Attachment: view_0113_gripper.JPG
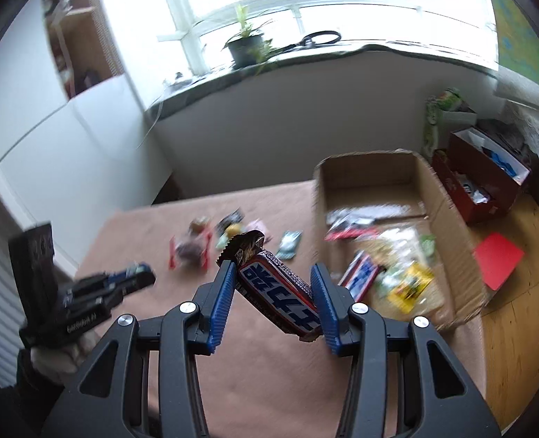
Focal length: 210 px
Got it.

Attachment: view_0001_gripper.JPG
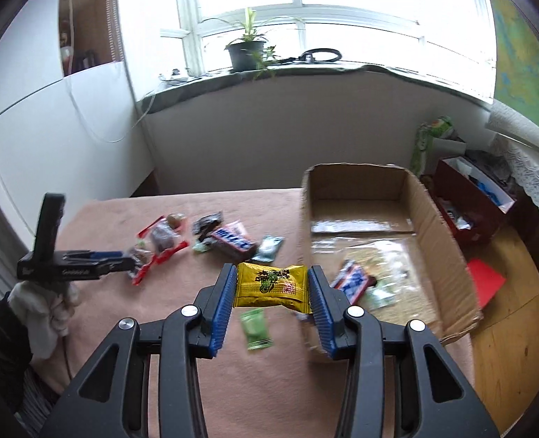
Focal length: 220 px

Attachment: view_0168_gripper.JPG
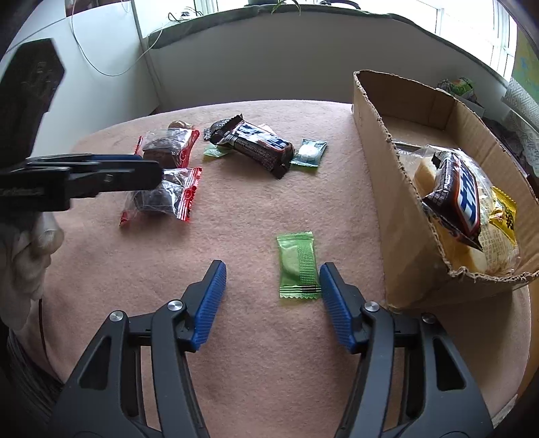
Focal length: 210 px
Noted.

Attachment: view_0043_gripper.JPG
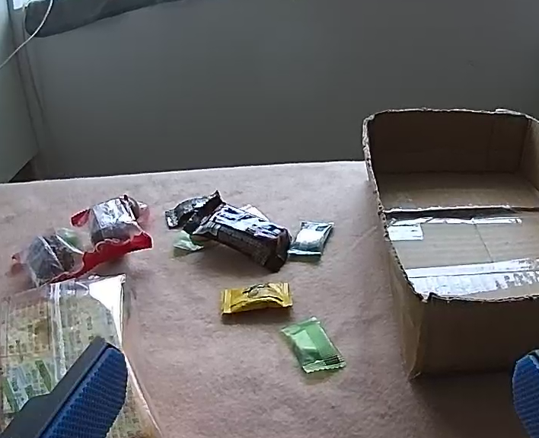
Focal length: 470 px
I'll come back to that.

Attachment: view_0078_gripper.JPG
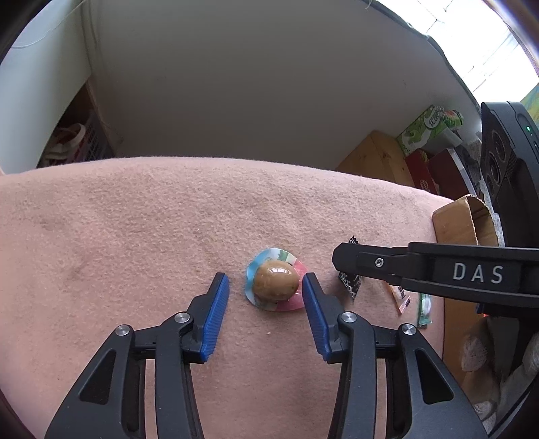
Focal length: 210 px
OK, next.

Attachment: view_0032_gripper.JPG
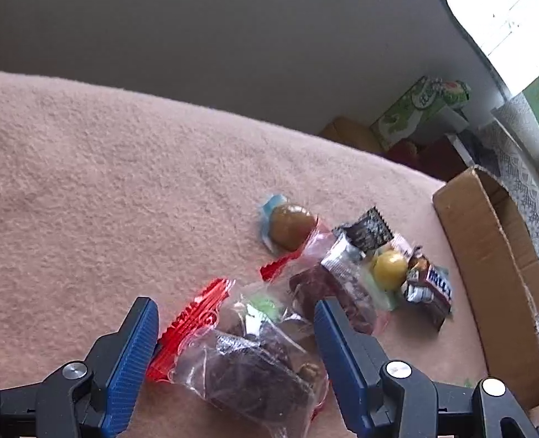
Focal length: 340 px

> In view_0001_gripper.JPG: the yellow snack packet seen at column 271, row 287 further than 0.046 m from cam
yep
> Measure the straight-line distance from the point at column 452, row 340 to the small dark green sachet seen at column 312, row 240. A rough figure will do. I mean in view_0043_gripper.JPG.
I'd say 0.16 m.
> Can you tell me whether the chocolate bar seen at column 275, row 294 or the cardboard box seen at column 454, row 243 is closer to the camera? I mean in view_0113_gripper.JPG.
The chocolate bar is in front.
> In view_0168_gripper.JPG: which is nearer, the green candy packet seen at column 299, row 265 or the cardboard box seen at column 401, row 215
The cardboard box is nearer the lens.
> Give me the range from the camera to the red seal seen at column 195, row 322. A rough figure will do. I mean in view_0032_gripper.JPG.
Somewhere near 0.13 m.
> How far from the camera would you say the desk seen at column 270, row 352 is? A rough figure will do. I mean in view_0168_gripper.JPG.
About 0.10 m.
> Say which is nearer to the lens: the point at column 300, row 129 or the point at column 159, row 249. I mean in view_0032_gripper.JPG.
Going with the point at column 159, row 249.
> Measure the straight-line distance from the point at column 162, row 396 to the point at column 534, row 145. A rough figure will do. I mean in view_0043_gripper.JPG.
It comes to 0.38 m.
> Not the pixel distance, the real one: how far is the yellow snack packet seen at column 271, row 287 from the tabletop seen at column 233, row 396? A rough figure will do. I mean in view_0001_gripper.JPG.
Around 0.14 m.
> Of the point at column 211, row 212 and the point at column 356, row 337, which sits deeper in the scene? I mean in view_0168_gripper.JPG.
The point at column 211, row 212, by depth.
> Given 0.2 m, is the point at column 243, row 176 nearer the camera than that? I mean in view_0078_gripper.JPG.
yep
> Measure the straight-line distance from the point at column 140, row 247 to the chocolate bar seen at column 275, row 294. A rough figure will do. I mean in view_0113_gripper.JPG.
approx 0.39 m
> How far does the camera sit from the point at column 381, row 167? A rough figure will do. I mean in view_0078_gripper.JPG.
Its depth is about 0.66 m.
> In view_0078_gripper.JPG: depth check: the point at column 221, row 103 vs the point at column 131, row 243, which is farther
The point at column 221, row 103 lies farther out.
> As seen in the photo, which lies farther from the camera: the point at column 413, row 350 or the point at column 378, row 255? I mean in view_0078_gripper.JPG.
I think the point at column 378, row 255.
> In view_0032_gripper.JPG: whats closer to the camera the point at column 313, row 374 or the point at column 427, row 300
Going with the point at column 313, row 374.
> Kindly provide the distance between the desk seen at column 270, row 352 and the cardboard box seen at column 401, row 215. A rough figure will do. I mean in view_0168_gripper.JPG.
It comes to 0.10 m.
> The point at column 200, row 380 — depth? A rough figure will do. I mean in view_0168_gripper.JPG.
I'd say 0.09 m.
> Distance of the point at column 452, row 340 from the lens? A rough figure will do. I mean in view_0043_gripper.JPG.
The depth is 0.21 m.
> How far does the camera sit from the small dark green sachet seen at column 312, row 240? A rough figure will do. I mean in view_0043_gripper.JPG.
Approximately 0.36 m.
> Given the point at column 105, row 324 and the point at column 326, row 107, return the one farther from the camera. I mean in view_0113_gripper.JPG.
Probably the point at column 326, row 107.
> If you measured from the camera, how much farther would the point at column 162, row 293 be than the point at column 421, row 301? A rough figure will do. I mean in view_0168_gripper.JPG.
Depth difference is 0.05 m.
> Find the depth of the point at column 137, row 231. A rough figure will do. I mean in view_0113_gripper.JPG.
The depth is 0.43 m.
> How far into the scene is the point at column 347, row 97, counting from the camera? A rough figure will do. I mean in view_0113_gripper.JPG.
About 0.62 m.
